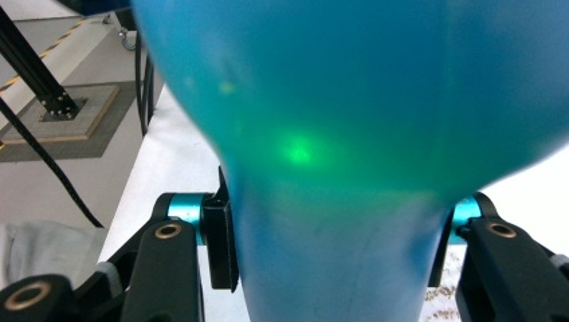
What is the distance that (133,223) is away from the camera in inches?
9.45

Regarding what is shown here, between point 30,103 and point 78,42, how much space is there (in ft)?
2.370

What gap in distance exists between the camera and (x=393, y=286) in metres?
0.072

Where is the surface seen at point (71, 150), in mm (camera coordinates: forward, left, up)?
(1261, 925, 42)

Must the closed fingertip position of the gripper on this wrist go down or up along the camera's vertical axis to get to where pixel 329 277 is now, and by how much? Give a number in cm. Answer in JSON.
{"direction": "down", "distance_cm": 2.0}

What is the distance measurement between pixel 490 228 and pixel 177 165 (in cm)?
26.2

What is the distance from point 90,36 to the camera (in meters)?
2.043

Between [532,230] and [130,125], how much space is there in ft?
4.824

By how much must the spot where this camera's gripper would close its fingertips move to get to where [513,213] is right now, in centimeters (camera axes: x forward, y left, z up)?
(11.0, -16.8, -3.5)

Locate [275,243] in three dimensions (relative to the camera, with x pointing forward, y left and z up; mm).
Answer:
(66, 2, -19)

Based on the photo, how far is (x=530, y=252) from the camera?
0.061 meters

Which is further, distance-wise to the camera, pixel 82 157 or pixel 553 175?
pixel 82 157

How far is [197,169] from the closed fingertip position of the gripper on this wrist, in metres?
0.188

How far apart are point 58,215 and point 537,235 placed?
1.293 m

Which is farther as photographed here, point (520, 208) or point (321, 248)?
point (520, 208)

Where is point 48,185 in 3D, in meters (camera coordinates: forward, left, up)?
(1.134, 0.922, -0.099)

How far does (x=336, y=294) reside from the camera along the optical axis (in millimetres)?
70

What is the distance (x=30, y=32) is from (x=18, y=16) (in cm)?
37.8

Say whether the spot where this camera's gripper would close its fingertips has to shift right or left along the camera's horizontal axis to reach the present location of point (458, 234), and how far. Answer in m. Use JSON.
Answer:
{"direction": "right", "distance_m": 0.040}

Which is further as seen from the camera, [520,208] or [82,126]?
[82,126]

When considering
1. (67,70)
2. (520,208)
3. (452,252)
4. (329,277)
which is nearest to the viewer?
(329,277)

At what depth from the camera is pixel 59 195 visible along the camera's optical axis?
43.10 inches

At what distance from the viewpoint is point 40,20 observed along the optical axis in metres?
2.269

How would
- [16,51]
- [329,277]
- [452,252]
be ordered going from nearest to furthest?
[329,277] → [452,252] → [16,51]

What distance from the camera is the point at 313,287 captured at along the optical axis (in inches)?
2.75

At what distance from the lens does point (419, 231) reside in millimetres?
65
